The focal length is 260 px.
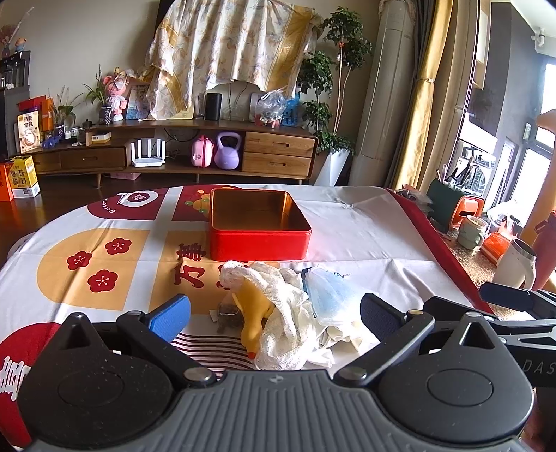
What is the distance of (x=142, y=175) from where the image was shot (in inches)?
73.96

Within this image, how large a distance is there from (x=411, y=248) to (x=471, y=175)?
1923mm

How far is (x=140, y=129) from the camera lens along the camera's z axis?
1.611 meters

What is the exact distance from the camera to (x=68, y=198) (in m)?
1.436

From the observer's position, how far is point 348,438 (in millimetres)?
37

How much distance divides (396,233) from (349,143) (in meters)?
1.443

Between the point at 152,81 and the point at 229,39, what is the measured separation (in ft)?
2.013

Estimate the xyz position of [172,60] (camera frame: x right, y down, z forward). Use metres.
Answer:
(-0.727, -1.155, 1.471)

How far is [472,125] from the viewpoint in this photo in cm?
157.9

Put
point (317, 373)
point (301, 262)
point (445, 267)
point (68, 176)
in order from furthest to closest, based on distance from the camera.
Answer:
point (68, 176), point (445, 267), point (301, 262), point (317, 373)

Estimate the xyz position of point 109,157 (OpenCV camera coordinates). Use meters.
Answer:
(-1.166, -0.483, 1.515)

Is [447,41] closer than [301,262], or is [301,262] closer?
[301,262]

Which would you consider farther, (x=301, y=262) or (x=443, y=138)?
(x=443, y=138)

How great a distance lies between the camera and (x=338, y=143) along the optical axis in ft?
6.080

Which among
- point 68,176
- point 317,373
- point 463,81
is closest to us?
point 317,373

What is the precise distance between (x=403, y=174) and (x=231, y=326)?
5.838 feet

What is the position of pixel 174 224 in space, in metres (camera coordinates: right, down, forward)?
(-0.217, -0.005, 0.528)

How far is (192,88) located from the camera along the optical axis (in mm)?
1625

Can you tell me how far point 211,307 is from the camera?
1.166 ft

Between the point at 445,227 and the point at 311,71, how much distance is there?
1.455 metres

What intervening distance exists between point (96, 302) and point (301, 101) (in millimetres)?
1986

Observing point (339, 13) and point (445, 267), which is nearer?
point (445, 267)

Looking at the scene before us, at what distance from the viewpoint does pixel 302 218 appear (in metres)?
0.516
